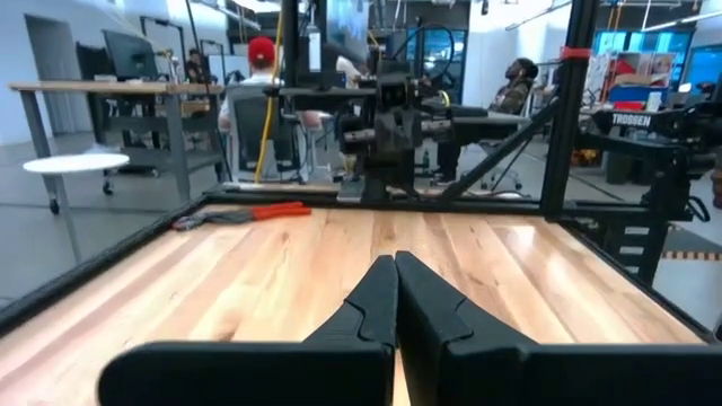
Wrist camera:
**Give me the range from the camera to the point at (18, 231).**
~2392 mm

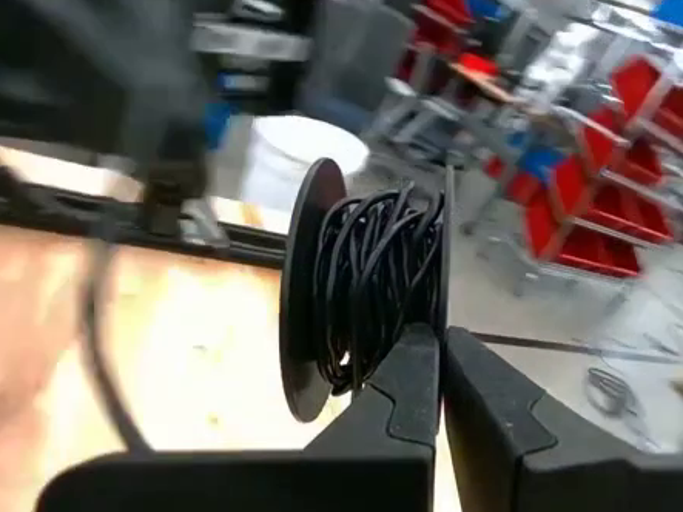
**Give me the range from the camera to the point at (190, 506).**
~36 mm

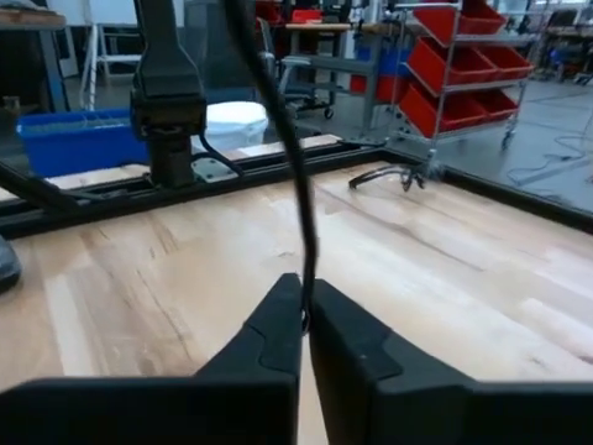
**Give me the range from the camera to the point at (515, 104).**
~3555 mm

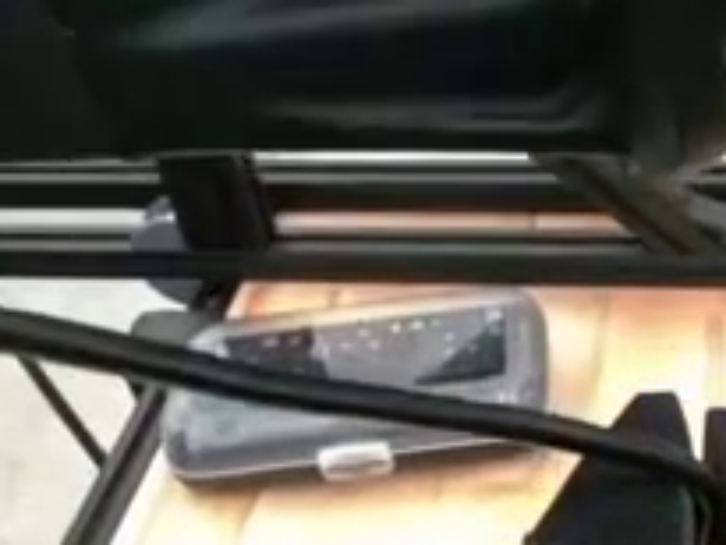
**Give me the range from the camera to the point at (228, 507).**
~476 mm

